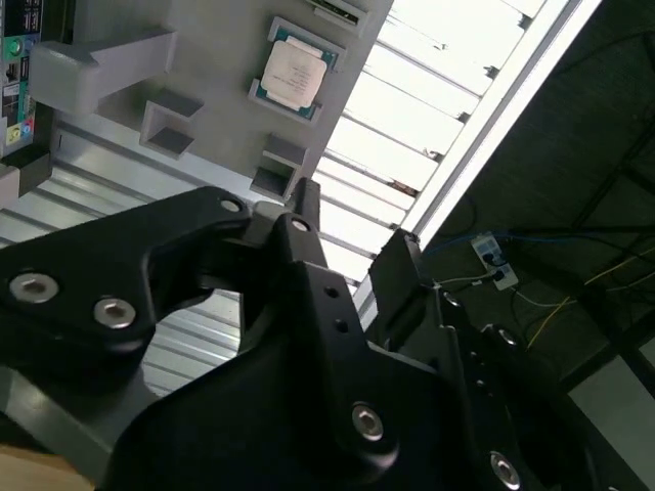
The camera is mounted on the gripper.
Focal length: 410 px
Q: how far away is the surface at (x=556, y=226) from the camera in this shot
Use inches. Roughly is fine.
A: Roughly 51 inches
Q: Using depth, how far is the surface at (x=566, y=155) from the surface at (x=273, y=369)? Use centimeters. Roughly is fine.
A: Roughly 135 centimeters
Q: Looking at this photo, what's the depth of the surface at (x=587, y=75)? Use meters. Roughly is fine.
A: Roughly 1.07 meters
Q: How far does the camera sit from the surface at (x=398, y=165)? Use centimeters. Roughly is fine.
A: Roughly 37 centimeters
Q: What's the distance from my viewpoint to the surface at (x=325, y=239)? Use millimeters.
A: Roughly 412 millimeters
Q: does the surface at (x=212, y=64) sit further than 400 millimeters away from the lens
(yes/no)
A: No
